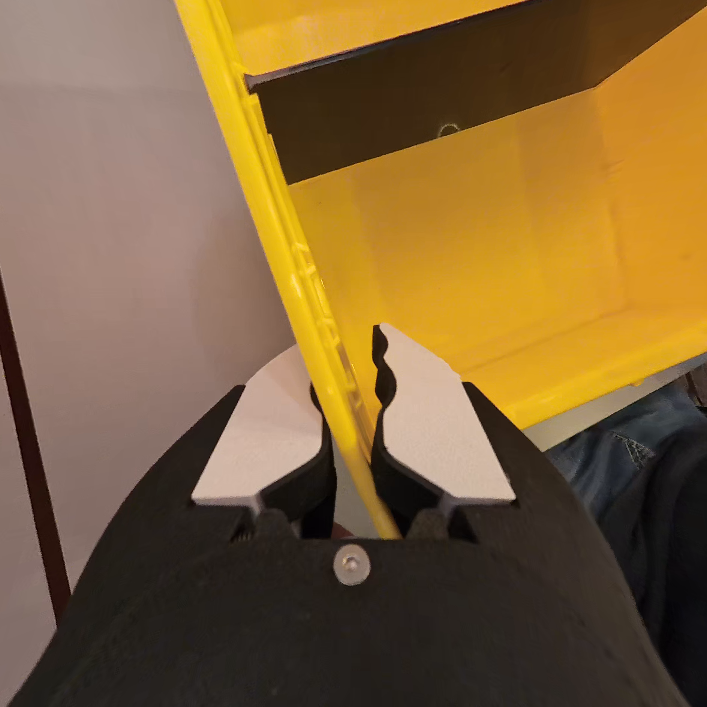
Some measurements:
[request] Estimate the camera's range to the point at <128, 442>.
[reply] 7.7 in
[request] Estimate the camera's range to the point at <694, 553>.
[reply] 9.8 in
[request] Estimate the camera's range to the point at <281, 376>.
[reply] 3.8 in
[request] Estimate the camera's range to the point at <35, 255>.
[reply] 7.9 in
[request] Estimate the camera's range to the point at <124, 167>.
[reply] 9.0 in
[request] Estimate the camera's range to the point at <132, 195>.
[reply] 8.9 in
